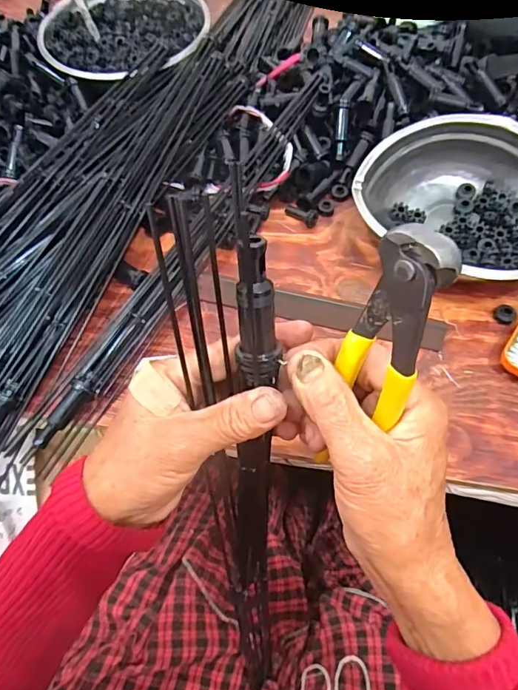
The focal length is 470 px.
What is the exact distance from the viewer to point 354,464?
0.700 ft

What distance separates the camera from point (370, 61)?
23.40 inches

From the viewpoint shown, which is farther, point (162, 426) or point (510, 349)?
point (510, 349)

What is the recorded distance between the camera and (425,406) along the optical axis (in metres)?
0.231

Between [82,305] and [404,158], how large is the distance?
368mm

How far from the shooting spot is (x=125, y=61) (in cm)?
60.3

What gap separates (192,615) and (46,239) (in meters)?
0.408

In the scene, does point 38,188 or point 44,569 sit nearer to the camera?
point 44,569

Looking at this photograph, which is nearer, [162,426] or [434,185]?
[162,426]

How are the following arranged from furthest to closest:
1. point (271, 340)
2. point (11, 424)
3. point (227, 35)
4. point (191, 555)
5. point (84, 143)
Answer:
point (227, 35) > point (84, 143) > point (191, 555) > point (11, 424) > point (271, 340)

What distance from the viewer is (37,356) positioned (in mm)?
440

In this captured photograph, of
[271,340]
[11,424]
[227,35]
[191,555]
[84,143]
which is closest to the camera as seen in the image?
[271,340]

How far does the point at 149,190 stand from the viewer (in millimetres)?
515

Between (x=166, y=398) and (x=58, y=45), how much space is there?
609mm

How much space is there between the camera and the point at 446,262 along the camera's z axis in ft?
0.558

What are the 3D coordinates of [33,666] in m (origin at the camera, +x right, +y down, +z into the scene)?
(-0.132, 0.189, 0.275)

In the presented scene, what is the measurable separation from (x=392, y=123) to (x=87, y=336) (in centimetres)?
42.4

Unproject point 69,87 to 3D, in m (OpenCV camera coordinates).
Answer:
(-0.246, -0.335, 0.608)

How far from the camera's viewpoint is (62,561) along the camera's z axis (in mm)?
248

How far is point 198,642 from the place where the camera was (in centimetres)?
44.7

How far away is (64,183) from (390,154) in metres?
0.356

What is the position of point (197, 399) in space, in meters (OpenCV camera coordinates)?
(-0.034, 0.030, 0.256)

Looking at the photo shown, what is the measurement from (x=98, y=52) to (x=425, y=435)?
65.0 centimetres
